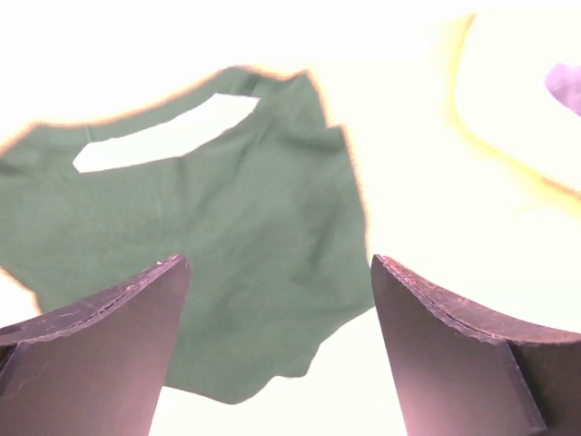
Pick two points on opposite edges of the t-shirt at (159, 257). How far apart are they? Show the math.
True size ≈ 29.0 cm
Endpoints: (36, 294), (358, 198)
Size in pixels = √((358 - 36)² + (294 - 198)²) = 336 px
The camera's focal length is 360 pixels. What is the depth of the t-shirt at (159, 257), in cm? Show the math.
Depth = focal length × true size / size in pixels = 360 × 29.0 / 336 = 31.1 cm
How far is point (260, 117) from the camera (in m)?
0.352
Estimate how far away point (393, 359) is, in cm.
12.3
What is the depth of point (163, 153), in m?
0.317
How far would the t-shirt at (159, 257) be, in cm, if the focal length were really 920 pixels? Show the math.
Depth = focal length × true size / size in pixels = 920 × 29.0 / 336 = 79.4 cm
